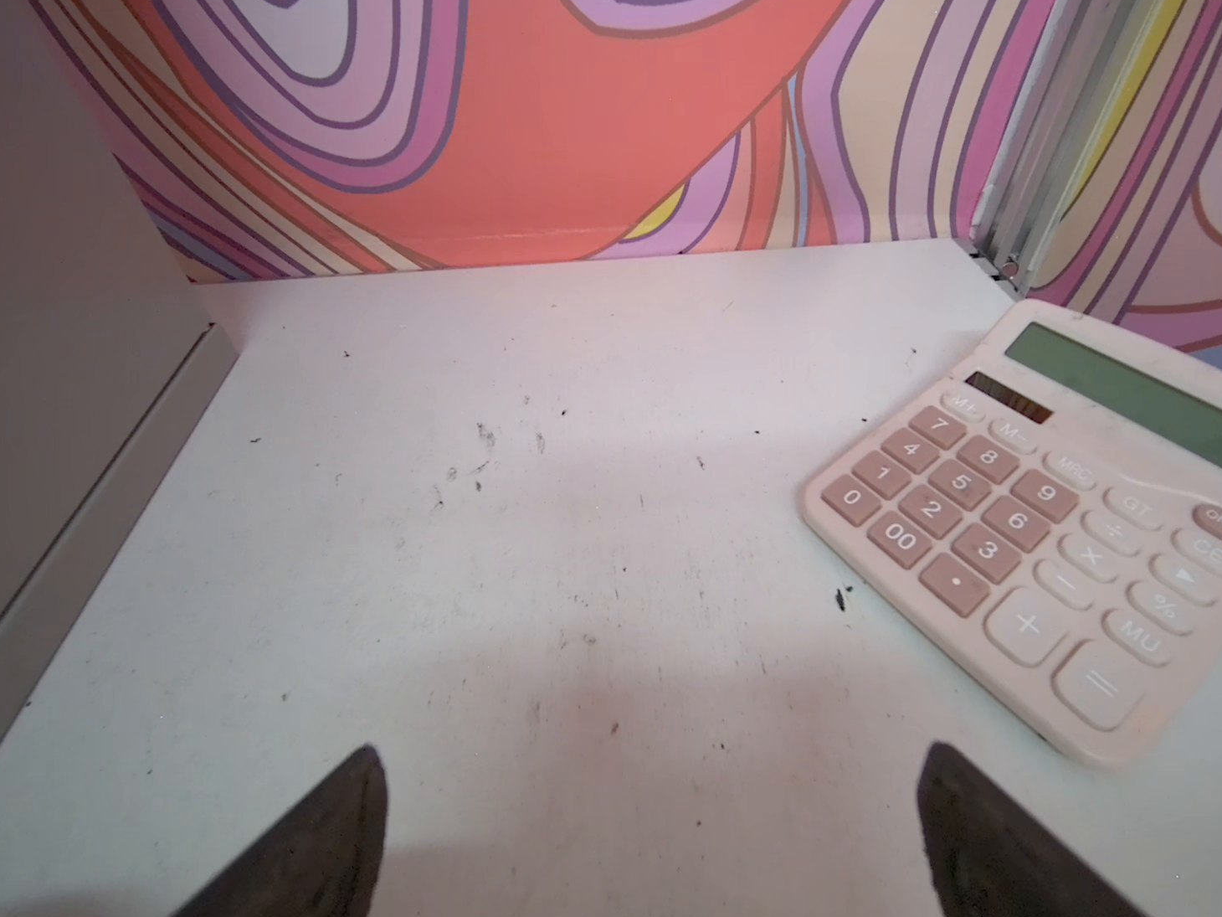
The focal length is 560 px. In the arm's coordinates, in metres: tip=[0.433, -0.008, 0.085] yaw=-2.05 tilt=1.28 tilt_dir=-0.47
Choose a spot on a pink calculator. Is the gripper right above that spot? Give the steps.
Pink calculator: pixel (1091, 521)
Spot straight below the gripper: (644, 891)
Error right in the picture: about 0.156 m
Error up in the picture: about 0.091 m
Picture right, in the arm's axes = (cos(yaw), sin(yaw)) = (cos(-2.05), sin(-2.05)) = (-0.461, -0.887)
Picture up, in the arm's axes = (-sin(yaw), cos(yaw)) = (0.887, -0.461)
Move = error right * picture right + error up * picture up = 0.156 * (-0.461, -0.887) + 0.091 * (0.887, -0.461) = (0.009, -0.180) m
Target = tip + move = (0.433, -0.008) + (0.009, -0.180) = (0.442, -0.188) m
Length of the move = sqrt(0.009^2 + (-0.180)^2) = 0.180 m
Lined up (within 0.02 m)? 0.180 >= 0.02, so no
